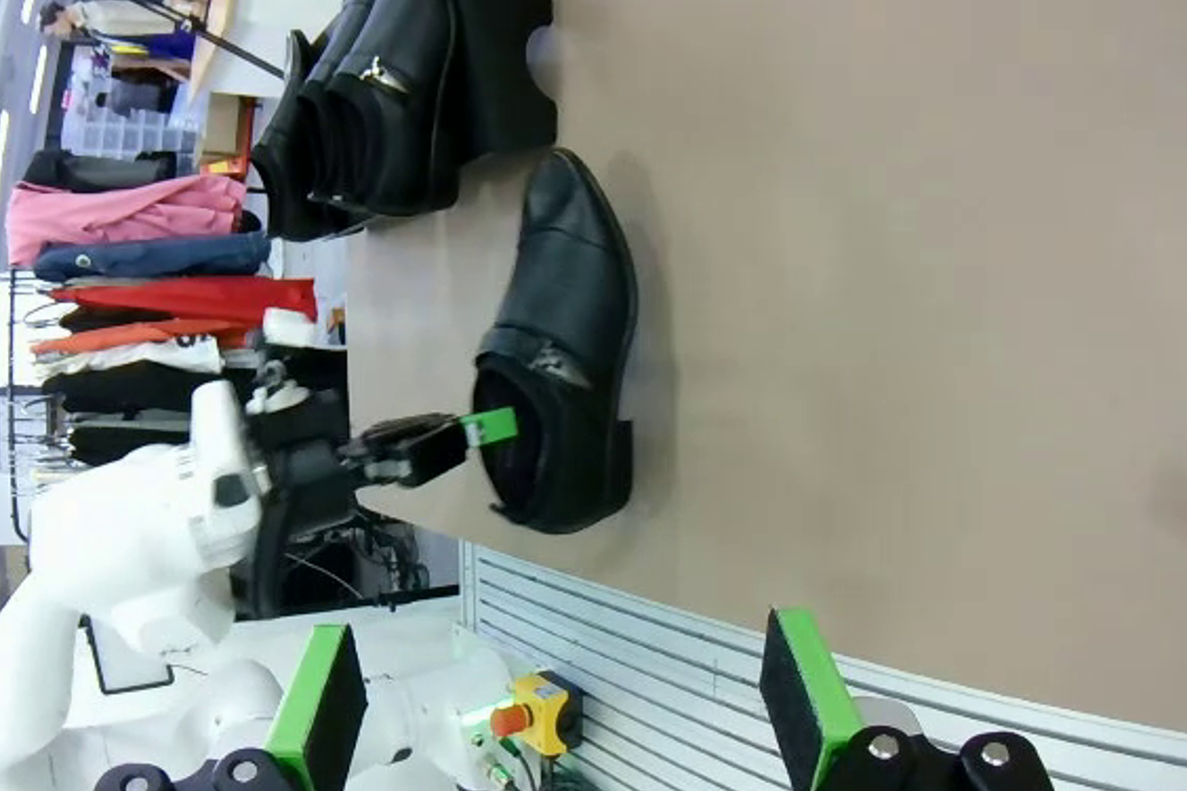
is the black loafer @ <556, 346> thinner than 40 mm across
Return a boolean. False
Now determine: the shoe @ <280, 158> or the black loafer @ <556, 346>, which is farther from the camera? shoe
